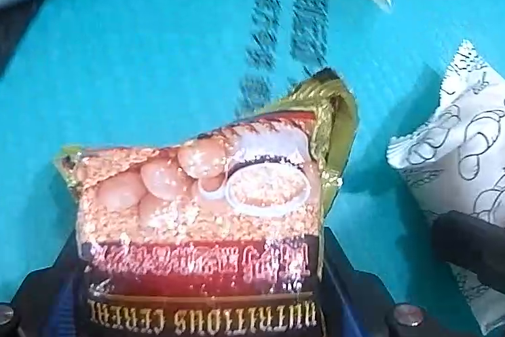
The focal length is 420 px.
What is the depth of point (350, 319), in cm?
7.2
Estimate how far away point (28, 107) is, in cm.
14.1
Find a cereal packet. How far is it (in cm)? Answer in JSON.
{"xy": [198, 238], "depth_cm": 8.4}
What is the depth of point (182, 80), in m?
0.155
